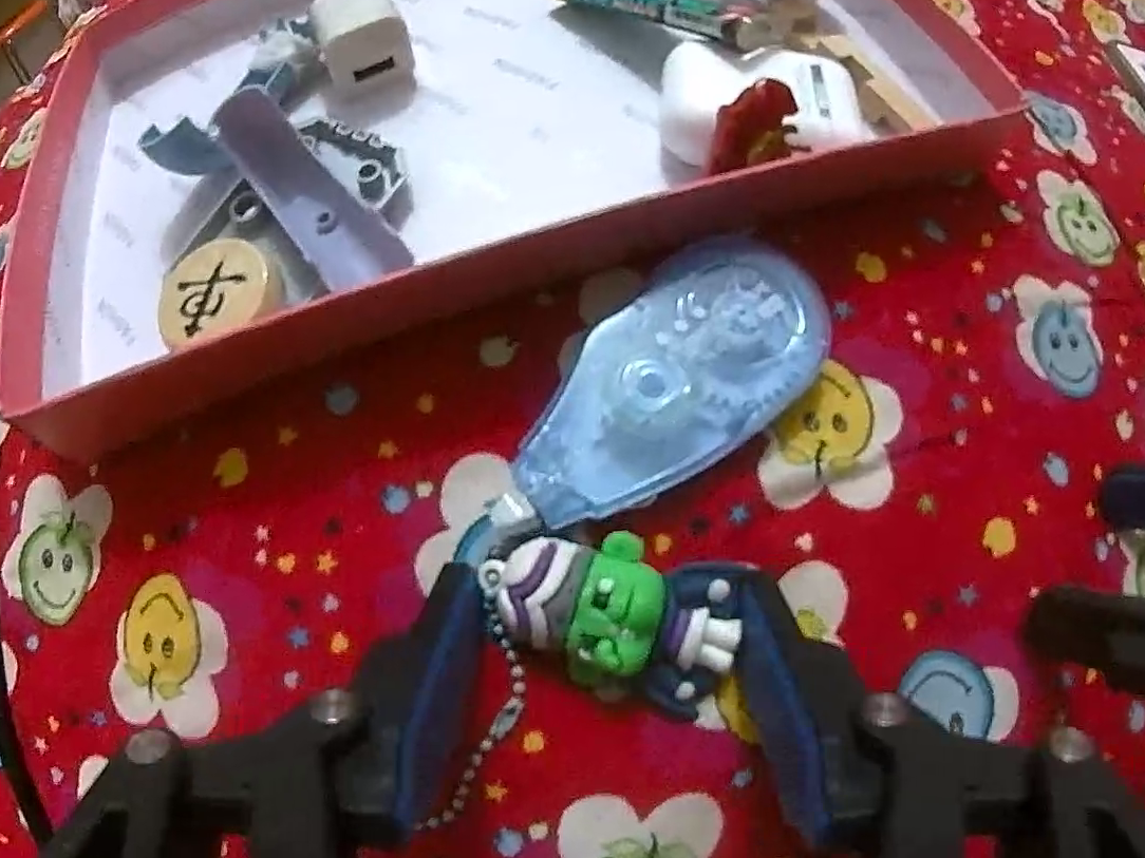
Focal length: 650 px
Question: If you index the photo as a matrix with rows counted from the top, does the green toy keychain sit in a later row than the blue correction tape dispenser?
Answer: yes

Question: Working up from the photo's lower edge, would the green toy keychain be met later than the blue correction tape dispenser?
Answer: no

